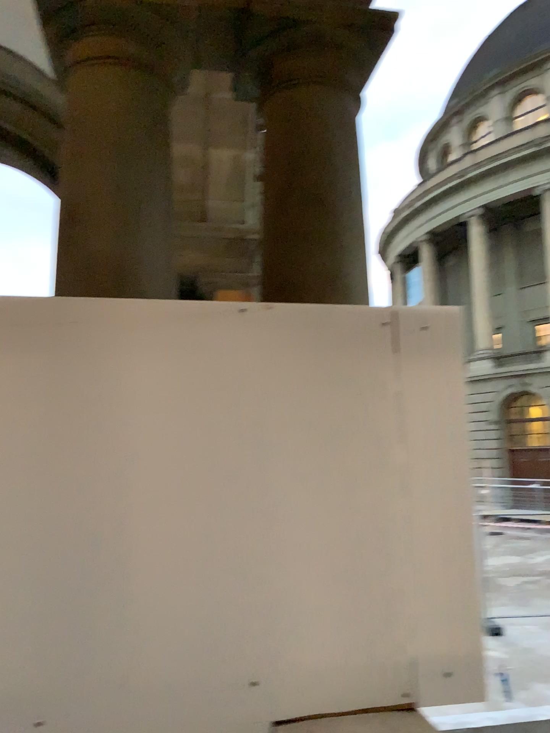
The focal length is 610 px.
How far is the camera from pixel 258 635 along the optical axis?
5.15 ft

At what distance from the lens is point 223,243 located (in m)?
4.95

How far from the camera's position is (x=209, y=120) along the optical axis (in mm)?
4867

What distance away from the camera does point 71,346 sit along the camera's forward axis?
1604mm

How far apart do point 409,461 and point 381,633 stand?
463 mm

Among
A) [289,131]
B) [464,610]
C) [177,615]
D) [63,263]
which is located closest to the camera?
[177,615]

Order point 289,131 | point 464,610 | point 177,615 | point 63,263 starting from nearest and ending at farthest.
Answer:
point 177,615
point 464,610
point 63,263
point 289,131

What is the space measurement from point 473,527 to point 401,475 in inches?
10.4

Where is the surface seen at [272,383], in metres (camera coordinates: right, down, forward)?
(0.00, 0.07, 1.68)

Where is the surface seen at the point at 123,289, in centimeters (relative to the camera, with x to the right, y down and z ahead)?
(-44, -20, 177)

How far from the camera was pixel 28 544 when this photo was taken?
4.96 feet

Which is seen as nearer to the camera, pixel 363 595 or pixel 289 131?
pixel 363 595

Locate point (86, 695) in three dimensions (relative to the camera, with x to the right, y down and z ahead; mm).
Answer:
(-456, 819, 1478)

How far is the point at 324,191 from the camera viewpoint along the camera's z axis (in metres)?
1.95

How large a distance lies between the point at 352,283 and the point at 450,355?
0.38 metres

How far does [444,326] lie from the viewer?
1.78m

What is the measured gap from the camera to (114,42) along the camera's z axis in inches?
75.7

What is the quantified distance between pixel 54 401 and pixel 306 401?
669 mm

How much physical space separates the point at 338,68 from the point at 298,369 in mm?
1064

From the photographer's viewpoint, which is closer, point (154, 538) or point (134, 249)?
point (154, 538)

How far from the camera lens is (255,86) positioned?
86.7 inches

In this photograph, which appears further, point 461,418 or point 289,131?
point 289,131

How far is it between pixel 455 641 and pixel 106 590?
95 centimetres
